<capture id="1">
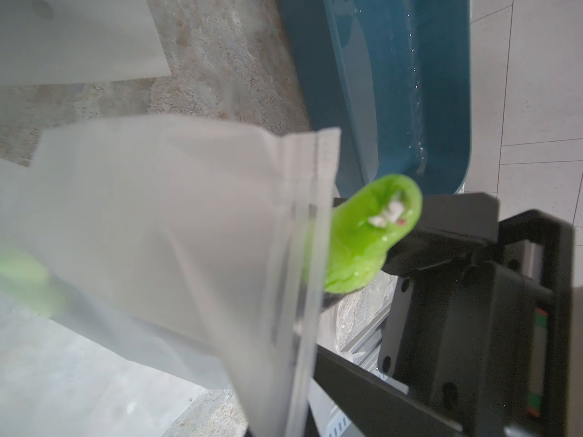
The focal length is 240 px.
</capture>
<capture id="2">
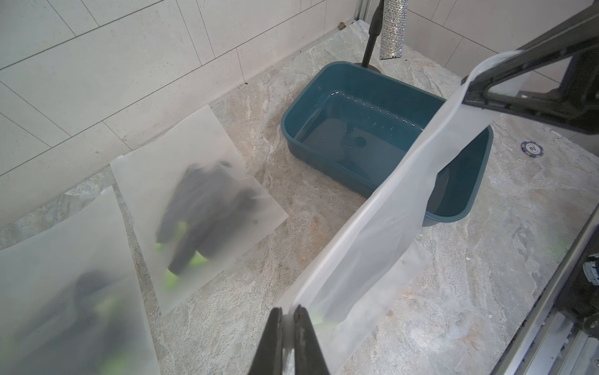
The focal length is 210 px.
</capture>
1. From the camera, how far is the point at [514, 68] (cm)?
Around 14.7 centimeters.
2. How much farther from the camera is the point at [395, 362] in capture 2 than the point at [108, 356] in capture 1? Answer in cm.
12.5 centimeters.
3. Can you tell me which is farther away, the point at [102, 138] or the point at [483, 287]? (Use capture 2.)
The point at [102, 138].
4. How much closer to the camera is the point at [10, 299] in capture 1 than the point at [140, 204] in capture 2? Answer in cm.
25.8 centimeters.
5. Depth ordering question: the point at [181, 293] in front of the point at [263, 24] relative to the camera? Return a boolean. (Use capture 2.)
True
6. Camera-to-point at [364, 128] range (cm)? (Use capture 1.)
Around 32.7 centimeters.
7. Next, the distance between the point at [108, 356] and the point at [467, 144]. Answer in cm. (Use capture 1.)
Around 47.6 centimeters.
